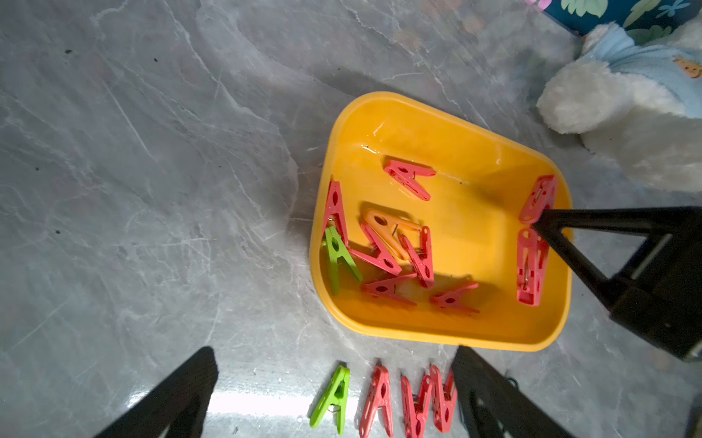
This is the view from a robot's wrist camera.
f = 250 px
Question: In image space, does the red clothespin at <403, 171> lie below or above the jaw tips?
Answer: above

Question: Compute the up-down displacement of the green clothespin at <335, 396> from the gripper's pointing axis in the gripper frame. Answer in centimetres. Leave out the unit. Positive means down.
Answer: 13.7

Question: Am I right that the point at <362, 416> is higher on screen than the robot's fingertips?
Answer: no

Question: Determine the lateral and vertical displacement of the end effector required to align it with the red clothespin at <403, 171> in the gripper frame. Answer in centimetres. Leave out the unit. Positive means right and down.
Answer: 6.5, -1.7

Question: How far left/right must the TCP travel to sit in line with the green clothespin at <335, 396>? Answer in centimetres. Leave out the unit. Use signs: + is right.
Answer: -0.4

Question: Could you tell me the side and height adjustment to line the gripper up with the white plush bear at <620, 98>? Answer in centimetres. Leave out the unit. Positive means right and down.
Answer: 30.2, -7.9

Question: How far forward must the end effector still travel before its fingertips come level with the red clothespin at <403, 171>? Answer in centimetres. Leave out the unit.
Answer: 18.2

